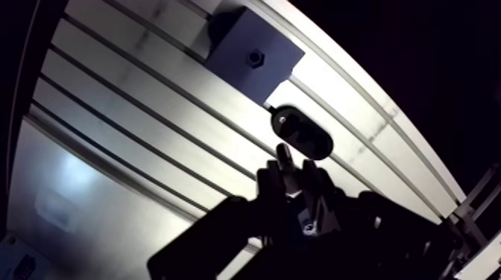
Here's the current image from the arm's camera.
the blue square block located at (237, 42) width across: 0.07 meters
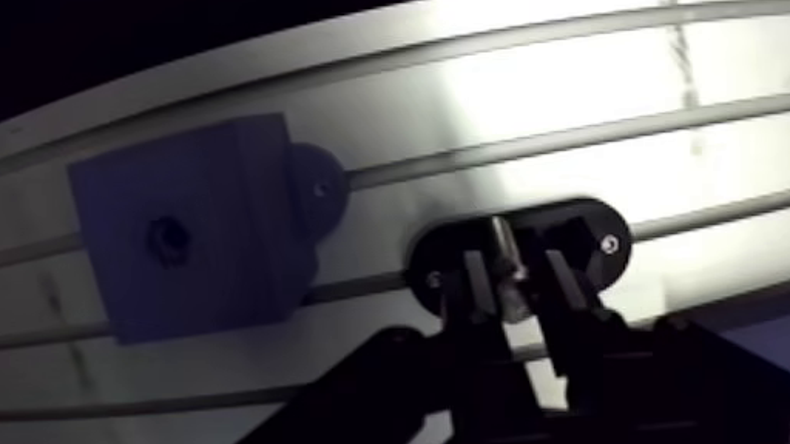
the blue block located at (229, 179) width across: 0.07 meters
